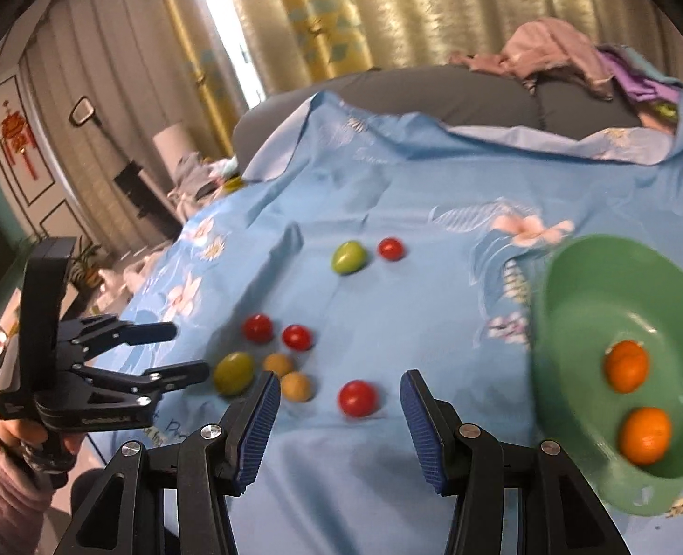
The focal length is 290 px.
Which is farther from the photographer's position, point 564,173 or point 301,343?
point 564,173

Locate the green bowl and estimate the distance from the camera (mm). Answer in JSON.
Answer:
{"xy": [577, 281], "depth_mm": 185}

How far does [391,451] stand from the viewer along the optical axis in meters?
0.156

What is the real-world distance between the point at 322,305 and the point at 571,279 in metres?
0.247

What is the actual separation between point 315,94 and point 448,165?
0.324 metres

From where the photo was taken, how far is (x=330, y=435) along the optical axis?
0.536 feet

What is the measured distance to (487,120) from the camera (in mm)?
466

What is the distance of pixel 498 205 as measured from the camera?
0.985 feet

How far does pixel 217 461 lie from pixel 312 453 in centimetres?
11.4

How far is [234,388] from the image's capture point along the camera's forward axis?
22.7cm

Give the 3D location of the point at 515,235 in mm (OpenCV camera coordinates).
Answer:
(186, -49, 266)

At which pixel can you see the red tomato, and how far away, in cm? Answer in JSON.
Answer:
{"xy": [357, 398], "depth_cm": 19.2}

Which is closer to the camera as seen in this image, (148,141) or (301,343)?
(301,343)

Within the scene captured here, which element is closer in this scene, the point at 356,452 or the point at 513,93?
the point at 356,452

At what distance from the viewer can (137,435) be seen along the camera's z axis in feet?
0.710

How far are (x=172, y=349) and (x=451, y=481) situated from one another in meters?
0.351

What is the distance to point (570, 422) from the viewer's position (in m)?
0.095

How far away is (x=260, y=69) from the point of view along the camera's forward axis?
0.833 meters

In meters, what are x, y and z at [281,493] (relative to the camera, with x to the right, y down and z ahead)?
(-0.040, 0.138, 0.144)
